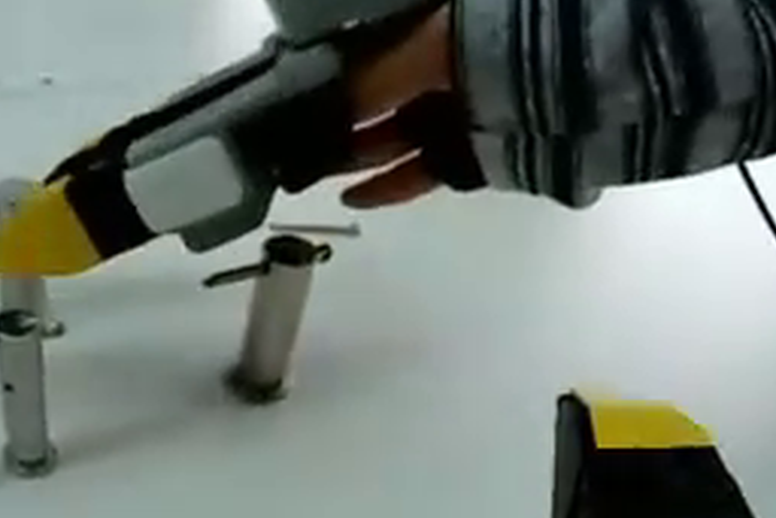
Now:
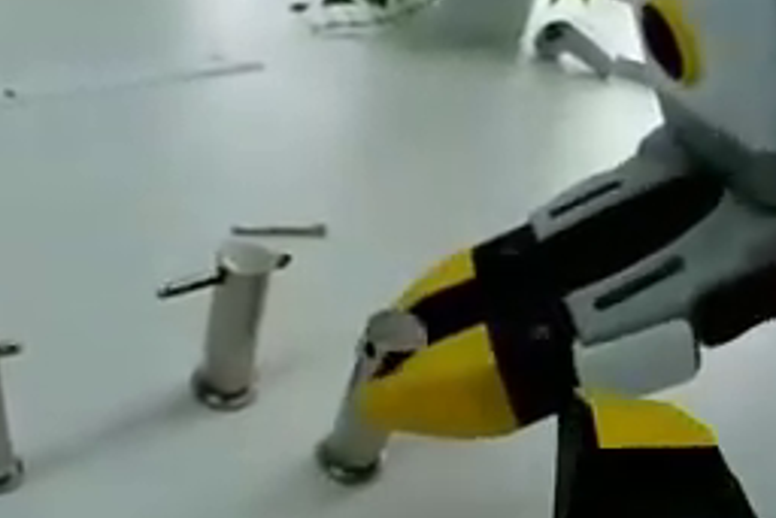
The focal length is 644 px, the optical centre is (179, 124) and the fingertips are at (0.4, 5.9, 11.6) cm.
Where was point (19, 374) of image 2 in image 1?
[57, 357]
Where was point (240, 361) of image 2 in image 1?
[279, 355]
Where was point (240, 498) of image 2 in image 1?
[270, 491]
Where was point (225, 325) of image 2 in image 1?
[266, 318]
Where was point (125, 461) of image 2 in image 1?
[161, 449]
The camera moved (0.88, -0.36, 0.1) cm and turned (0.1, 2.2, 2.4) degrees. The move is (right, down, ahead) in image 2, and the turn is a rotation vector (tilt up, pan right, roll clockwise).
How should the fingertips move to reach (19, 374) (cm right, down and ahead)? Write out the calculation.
In image 1: (57, 357)
Lens distortion: too large to triangulate
Estimated depth ~ 23.5 cm
Right of the camera ~ -6.3 cm
Down from the camera ~ 9.8 cm
Offset = (right, down, depth) - fingertips = (-6.3, 9.8, 23.5) - (0.4, 5.9, 11.6) = (-6.7, 3.9, 11.9) cm
Between the fingers? no
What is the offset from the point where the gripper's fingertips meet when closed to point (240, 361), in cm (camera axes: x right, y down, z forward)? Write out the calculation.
In image 1: (279, 355)
Lens distortion: too large to triangulate
Estimated depth ~ 22.2 cm
Right of the camera ~ 2.2 cm
Down from the camera ~ 8.6 cm
Offset = (right, down, depth) - fingertips = (2.2, 8.6, 22.2) - (0.4, 5.9, 11.6) = (1.8, 2.7, 10.6) cm
Between the fingers? no
